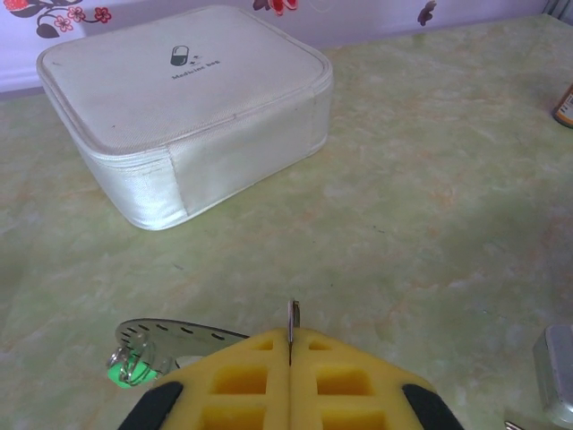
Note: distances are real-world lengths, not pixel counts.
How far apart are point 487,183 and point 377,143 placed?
0.428 feet

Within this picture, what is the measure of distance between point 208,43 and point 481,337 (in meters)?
0.390

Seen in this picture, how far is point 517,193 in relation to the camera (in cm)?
38.0

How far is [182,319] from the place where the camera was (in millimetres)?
282

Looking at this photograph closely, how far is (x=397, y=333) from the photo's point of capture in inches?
10.93

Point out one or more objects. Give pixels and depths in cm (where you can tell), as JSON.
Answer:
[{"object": "keyring", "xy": [174, 333]}, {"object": "green-headed key", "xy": [125, 370]}, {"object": "table", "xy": [431, 206], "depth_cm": 36.5}]

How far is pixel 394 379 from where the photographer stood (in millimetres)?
66

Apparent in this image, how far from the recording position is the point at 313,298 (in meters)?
0.296

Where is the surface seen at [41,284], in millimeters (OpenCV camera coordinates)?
(-210, 60, 298)

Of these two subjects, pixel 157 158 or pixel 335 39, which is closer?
pixel 157 158

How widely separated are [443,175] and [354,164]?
10.1 centimetres

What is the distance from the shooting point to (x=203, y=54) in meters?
0.372

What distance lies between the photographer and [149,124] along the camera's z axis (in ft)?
0.964

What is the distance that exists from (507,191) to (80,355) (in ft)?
1.424

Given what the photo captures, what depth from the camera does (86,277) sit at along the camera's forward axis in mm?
304

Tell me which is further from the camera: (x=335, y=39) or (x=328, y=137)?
(x=335, y=39)

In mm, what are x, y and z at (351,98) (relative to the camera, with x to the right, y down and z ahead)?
(91, -164, 493)

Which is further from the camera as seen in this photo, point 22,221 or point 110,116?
point 22,221
